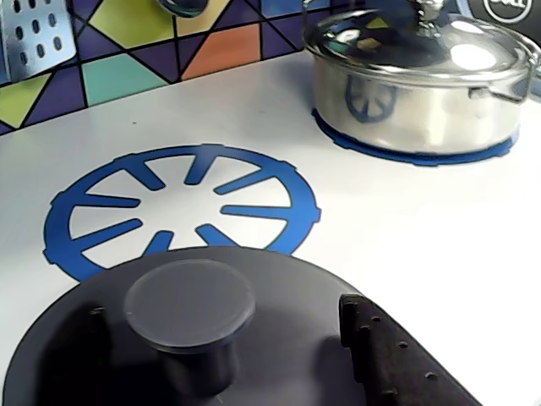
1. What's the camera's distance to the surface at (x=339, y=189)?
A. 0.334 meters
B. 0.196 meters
B
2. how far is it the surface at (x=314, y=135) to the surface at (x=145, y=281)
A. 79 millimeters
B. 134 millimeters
B
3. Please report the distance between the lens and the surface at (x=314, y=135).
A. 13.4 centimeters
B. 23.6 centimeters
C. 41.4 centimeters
B
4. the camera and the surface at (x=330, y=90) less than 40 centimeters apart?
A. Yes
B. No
A
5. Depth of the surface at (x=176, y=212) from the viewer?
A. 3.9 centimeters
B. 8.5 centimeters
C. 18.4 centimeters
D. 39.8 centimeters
C
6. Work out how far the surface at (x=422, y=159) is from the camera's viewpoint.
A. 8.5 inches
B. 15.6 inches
A
